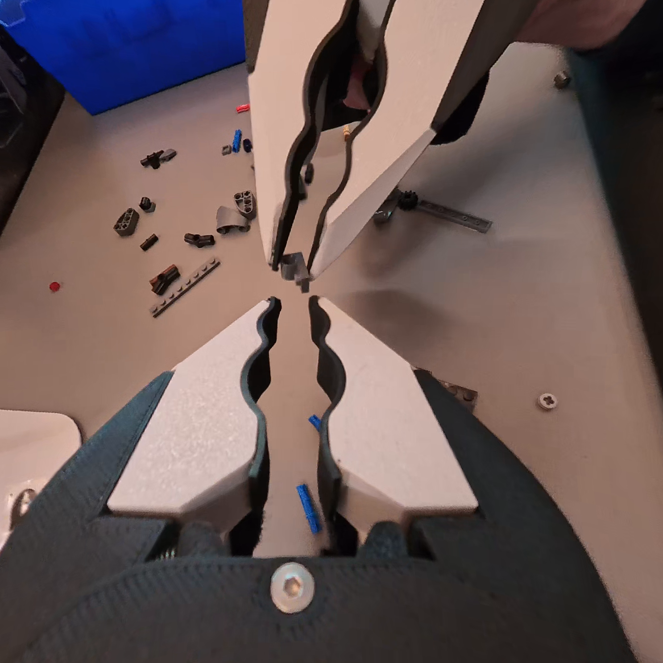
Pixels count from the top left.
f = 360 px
Estimate depth: the point at <533, 214>. In cm, please.
Answer: 23.8 cm.
Estimate depth: the point at <642, 373>. In cm, please.
Answer: 19.3 cm.
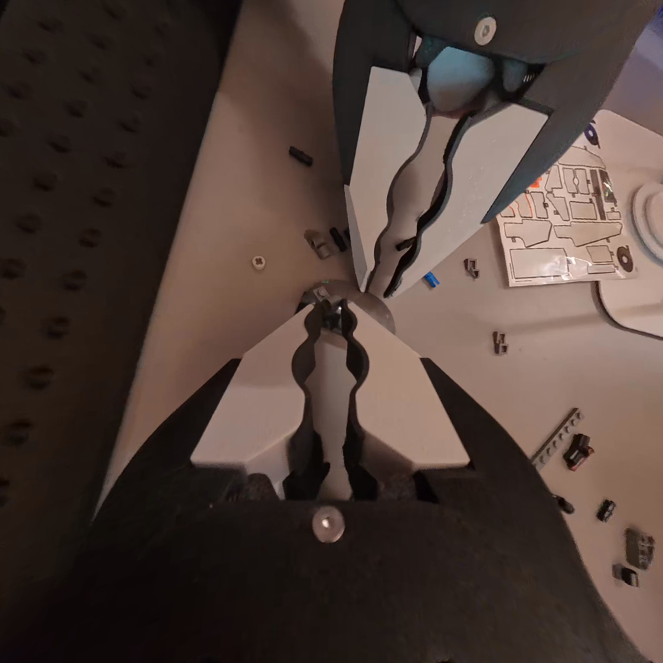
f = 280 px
Estimate depth: the point at <530, 357>. In cm, please.
Answer: 20.9 cm.
Estimate depth: the point at <628, 256>. In cm, please.
Answer: 25.0 cm.
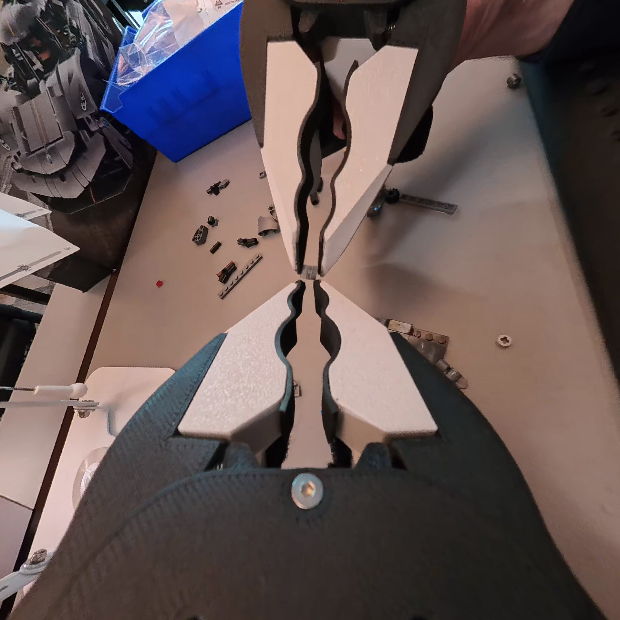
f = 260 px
Estimate depth: the point at <532, 156>. In cm, please.
Answer: 20.1 cm.
Estimate depth: the point at <186, 346>. In cm, please.
Answer: 28.4 cm.
